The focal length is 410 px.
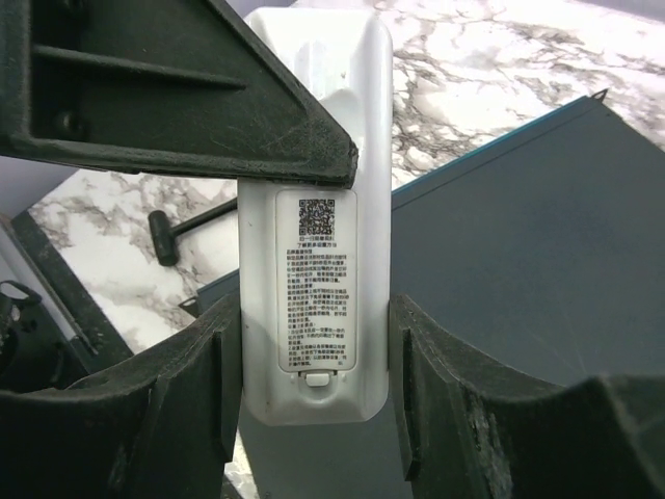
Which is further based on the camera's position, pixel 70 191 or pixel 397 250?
pixel 70 191

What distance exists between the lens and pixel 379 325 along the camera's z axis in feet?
0.426

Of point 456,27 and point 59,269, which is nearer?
point 59,269

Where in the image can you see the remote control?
[317,261]

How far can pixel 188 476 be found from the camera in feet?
0.282

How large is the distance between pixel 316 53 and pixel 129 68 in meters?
0.050

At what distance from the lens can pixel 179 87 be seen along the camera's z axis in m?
0.108

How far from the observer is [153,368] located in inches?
3.22

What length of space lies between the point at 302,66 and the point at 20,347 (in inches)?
16.16

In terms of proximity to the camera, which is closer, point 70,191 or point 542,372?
point 542,372

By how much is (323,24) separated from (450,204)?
0.285 m

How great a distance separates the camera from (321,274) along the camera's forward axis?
12.4cm

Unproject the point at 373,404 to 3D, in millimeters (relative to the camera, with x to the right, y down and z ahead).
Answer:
(12, 49, 131)

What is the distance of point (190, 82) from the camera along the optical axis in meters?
0.107

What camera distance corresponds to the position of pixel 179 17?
0.106m

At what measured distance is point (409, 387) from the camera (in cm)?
11.0

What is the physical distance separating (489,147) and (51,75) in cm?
38.2

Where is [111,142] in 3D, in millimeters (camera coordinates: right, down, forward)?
(-60, -29, 108)
